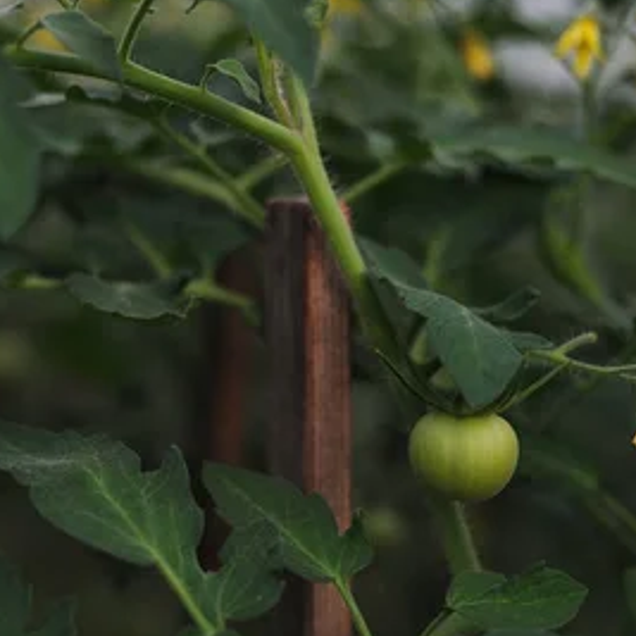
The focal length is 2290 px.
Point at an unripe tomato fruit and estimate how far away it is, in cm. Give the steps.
Location: (465, 456)
Edges: (413, 446), (515, 463)
Apparent size = √((515 − 413)² + (463 − 446)²) = 103 px
Actual size ≈ 3.4 cm
Distance from the camera = focal length × actual size / apparent size = 2290 × 3.4 / 103 = 75.6 cm
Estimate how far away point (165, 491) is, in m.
0.742
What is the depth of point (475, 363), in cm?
70.3
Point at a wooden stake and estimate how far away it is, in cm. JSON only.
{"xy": [308, 422], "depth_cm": 82.0}
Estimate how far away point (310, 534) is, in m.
0.748
